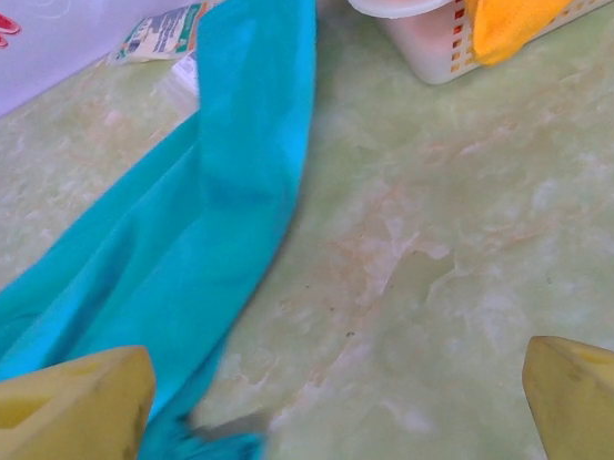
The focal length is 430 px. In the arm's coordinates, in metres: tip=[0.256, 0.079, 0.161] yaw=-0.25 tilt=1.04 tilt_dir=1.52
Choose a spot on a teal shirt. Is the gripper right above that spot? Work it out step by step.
Teal shirt: at (227, 206)
Where the gripper would land: (438, 423)
Offset right in the picture ≈ -0.118 m
Offset up in the picture ≈ 0.133 m
Picture right, in the arm's axes = (cos(yaw), sin(yaw)) = (cos(-0.25), sin(-0.25)) = (0.969, -0.247)
Picture up, in the arm's axes = (-sin(yaw), cos(yaw)) = (0.247, 0.969)
Move = offset right · picture right + offset up · picture up = -0.118 · (0.969, -0.247) + 0.133 · (0.247, 0.969) = (-0.081, 0.158) m
Target = tip + move = (0.256, 0.079) + (-0.081, 0.158) = (0.175, 0.237) m
Length of the move = √((-0.081)² + 0.158²) = 0.178 m
Lined up (within 0.02 m)? 0.178 ≥ 0.02, so no
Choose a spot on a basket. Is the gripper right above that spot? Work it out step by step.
Basket: at (415, 28)
Where the gripper would land: (438, 423)
Offset right in the picture ≈ 0.026 m (measured parallel to the ground, though from here the point appears left of the landing spot)
Offset up in the picture ≈ 0.204 m
Picture right, in the arm's axes = (cos(yaw), sin(yaw)) = (cos(-0.25), sin(-0.25)) = (0.969, -0.247)
Picture up, in the arm's axes = (-sin(yaw), cos(yaw)) = (0.247, 0.969)
Move = offset right · picture right + offset up · picture up = 0.026 · (0.969, -0.247) + 0.204 · (0.247, 0.969) = (0.076, 0.191) m
Target = tip + move = (0.256, 0.079) + (0.076, 0.191) = (0.332, 0.270) m
Length of the move = √(0.076² + 0.191²) = 0.206 m
Lined up (within 0.02 m)? 0.206 ≥ 0.02, so no
